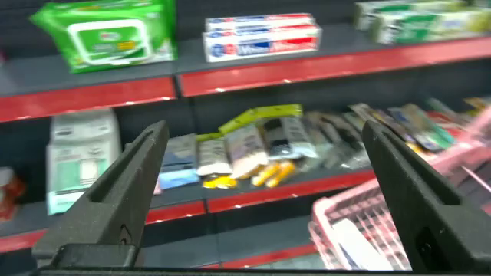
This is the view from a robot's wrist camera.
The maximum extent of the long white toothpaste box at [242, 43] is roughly 22.4 cm.
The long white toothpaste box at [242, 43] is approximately 5.2 cm in width.
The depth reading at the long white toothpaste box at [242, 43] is 47.3 cm.
